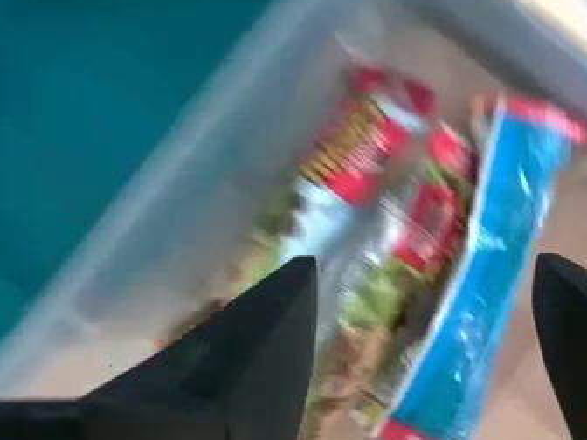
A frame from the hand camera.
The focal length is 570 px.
Query: How far to go forward till I'm level with the blue-wrapped bar located at [477, 269]?
(a) 4 cm
(b) 6 cm
(c) 2 cm
(d) 1 cm
Result: (b)
Query: How far left or right should I steer the arm to line up with the blue-wrapped bar located at [477, 269]?
(a) left 2 cm
(b) right 2 cm
Result: (b)
